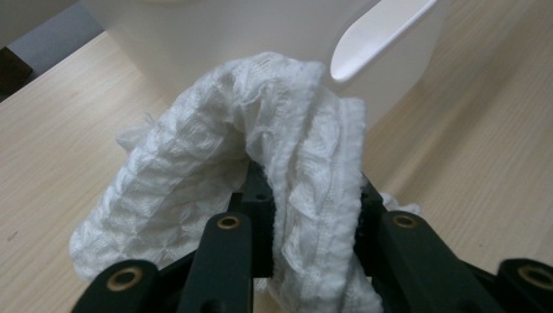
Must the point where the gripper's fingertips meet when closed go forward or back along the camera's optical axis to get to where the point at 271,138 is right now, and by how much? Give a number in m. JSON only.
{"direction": "back", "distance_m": 0.030}

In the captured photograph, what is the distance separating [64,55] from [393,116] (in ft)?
6.387

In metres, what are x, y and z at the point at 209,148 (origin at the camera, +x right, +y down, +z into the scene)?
(-0.023, -0.003, 0.096)

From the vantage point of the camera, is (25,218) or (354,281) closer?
(354,281)

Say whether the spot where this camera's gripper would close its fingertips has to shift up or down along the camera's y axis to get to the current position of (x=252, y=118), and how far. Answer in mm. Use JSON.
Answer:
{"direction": "up", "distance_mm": 19}

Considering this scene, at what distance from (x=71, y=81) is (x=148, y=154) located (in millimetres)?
324

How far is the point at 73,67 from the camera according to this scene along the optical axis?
1.149 feet

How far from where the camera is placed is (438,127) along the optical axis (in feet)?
0.660

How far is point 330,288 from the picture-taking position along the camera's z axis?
6.5 centimetres

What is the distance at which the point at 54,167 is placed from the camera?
0.263 m

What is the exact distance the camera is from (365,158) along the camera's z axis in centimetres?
20.0

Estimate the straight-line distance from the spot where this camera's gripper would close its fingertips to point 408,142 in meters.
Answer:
0.122

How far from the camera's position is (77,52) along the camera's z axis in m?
0.366

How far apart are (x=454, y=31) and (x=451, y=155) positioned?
127 mm

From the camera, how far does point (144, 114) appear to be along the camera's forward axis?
10.85 inches

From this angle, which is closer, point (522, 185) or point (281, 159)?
point (281, 159)

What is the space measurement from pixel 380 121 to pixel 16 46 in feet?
7.640

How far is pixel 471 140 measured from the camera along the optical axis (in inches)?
7.52

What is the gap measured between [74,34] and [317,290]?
215.6cm

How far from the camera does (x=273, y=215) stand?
0.077 m

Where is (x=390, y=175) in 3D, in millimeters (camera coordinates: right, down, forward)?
(77, 13, 190)

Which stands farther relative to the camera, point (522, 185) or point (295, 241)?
point (522, 185)

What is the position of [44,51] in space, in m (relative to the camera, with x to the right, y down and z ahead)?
(-1.349, -0.613, 1.635)

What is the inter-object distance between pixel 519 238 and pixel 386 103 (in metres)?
0.113

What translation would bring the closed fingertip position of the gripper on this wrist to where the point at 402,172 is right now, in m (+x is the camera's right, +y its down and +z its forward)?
(0.075, 0.003, 0.076)

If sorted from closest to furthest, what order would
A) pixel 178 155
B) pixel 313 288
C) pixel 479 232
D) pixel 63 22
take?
pixel 313 288 → pixel 178 155 → pixel 479 232 → pixel 63 22

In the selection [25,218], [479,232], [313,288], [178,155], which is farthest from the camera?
[25,218]
